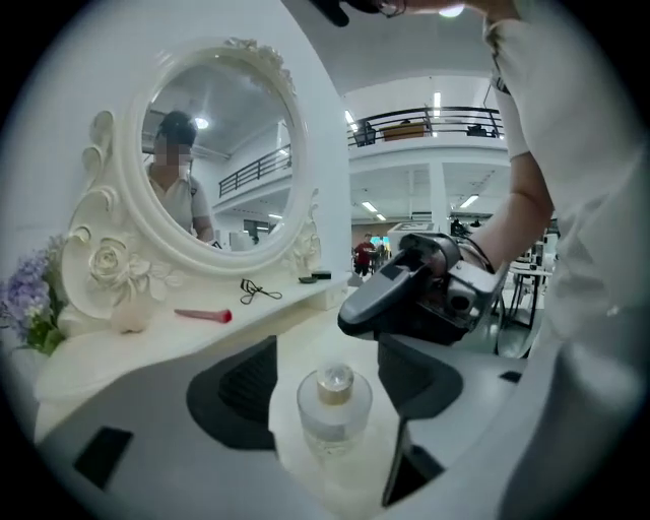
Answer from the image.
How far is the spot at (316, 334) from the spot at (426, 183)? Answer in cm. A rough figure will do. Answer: 385 cm
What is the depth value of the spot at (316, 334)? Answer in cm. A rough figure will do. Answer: 32 cm
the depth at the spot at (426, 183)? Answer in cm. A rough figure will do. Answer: 284 cm
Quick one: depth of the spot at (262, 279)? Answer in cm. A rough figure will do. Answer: 35 cm
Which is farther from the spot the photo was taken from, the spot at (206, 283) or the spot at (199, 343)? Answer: The spot at (206, 283)
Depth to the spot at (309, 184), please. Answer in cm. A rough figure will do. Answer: 50 cm
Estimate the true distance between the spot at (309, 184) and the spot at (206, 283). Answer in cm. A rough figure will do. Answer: 44 cm
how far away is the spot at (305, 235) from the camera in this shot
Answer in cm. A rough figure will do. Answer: 50 cm
